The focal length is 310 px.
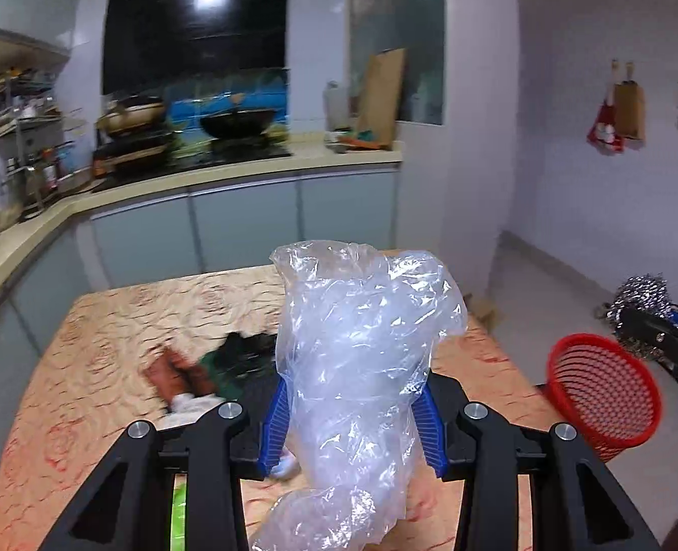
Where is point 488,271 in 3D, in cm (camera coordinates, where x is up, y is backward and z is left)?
(1.5, -118.1, -61.3)

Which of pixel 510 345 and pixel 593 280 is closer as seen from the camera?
pixel 510 345

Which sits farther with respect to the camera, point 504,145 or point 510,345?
point 510,345

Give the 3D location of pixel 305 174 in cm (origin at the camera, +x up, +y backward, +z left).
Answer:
(33.6, -99.9, 11.2)

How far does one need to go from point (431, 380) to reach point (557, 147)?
229.8 cm

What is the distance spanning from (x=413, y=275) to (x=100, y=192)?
1.08 metres

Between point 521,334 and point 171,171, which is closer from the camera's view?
point 171,171

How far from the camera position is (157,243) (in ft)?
2.94

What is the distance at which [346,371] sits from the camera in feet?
0.31

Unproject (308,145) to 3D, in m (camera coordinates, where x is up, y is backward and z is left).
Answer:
(0.560, -1.258, 0.132)

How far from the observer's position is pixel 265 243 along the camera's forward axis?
41.44 inches

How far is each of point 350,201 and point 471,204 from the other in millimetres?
426

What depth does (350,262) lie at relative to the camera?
0.373ft

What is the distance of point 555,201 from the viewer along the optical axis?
5.797 ft

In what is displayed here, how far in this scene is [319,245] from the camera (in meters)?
0.12

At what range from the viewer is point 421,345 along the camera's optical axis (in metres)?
0.10

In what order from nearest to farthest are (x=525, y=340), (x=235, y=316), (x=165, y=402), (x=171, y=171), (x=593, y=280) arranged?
(x=165, y=402)
(x=235, y=316)
(x=171, y=171)
(x=525, y=340)
(x=593, y=280)

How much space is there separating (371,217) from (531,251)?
1611 mm

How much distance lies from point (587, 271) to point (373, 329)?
227.0cm

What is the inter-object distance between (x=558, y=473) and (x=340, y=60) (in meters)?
1.69

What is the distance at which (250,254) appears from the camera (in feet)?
3.44

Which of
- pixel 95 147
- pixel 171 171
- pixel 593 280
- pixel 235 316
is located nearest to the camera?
pixel 235 316

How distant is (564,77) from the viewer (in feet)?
4.41
